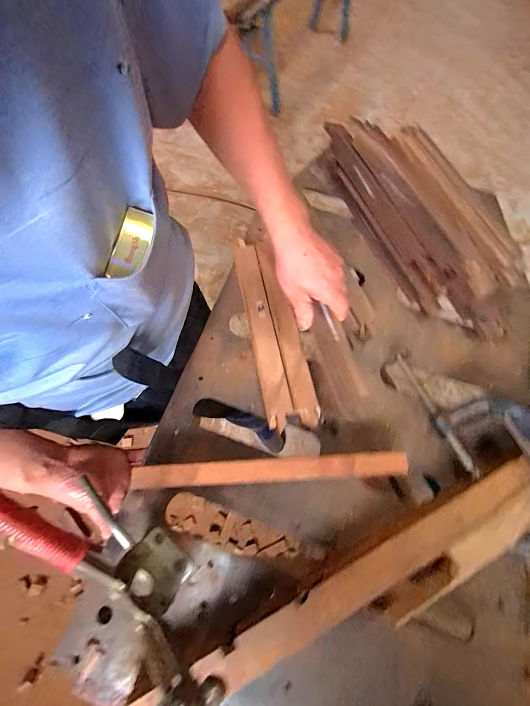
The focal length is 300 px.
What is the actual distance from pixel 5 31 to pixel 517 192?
2.281 m

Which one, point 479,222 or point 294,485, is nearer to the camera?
point 294,485

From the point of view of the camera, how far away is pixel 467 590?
15.48 inches

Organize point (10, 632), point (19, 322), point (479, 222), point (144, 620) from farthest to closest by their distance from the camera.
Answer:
point (10, 632)
point (479, 222)
point (144, 620)
point (19, 322)

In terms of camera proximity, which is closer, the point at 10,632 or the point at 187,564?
the point at 187,564

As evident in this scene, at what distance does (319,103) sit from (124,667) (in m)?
2.512

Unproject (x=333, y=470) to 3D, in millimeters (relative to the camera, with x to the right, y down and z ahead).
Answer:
(86, 146, 385)

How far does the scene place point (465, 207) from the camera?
47.6 cm

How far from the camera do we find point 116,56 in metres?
0.143

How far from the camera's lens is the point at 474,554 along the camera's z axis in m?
0.373

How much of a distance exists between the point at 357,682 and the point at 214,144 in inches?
25.12

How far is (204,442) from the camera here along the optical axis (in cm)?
42.5

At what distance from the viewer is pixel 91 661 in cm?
35.6

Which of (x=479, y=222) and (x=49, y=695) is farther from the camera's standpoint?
(x=49, y=695)

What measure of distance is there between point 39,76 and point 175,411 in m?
0.379

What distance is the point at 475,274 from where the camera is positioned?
1.364 feet

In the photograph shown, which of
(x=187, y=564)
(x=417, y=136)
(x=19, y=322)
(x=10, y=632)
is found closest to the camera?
(x=19, y=322)

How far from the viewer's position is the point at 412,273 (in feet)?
1.552

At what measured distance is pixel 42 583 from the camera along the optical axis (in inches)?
42.37

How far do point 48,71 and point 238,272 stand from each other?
1.205 feet

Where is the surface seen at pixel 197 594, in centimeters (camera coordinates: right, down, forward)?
(-8.4, 29.4, 38.0)

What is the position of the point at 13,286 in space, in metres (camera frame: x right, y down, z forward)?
(-0.142, -0.039, 0.164)

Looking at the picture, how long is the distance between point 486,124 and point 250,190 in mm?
2403
